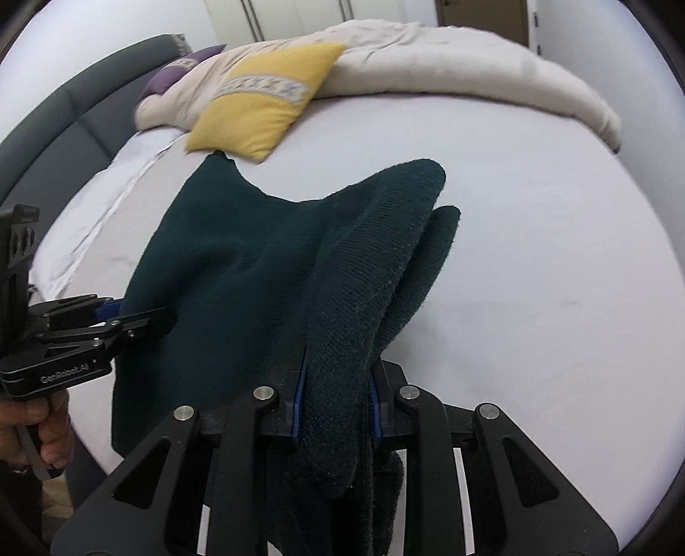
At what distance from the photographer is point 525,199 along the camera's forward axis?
282mm

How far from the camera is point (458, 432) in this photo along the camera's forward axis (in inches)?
2.38

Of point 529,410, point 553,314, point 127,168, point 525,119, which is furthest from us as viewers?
point 127,168

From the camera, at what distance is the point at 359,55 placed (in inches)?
19.98

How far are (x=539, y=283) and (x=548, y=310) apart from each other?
3.3cm

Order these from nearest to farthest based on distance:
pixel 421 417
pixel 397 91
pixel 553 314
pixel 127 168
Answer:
1. pixel 421 417
2. pixel 553 314
3. pixel 397 91
4. pixel 127 168

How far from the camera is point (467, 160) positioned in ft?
1.150

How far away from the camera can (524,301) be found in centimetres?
21.4

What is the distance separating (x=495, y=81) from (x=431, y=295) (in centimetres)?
58.5

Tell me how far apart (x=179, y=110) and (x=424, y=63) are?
89.1 cm

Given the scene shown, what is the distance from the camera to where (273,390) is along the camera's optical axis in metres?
0.078

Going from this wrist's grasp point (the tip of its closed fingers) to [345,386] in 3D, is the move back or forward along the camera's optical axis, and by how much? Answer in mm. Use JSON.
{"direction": "back", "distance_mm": 44}

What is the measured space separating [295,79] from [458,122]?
0.375 meters

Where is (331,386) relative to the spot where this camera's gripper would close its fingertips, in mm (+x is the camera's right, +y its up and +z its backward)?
(-2, -1, 44)

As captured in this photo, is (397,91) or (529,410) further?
(397,91)

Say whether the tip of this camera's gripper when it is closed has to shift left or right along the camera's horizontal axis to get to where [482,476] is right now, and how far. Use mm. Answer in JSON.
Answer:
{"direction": "right", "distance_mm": 38}

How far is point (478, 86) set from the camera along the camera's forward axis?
42.9cm

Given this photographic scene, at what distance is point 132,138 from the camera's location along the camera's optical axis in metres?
0.826

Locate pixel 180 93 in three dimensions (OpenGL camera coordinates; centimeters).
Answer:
(-60.0, 72.7, -69.9)

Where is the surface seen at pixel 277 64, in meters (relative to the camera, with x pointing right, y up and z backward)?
(-0.138, 0.532, -0.476)

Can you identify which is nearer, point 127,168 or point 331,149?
point 331,149

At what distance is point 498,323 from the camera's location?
21.1 cm

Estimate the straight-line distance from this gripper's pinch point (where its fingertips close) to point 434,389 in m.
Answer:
0.122

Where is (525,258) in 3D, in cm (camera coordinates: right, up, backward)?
(21.5, 2.3, -23.7)

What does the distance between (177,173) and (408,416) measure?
0.789 m

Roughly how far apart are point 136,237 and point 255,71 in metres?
0.506

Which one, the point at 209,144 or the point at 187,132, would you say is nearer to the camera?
the point at 209,144
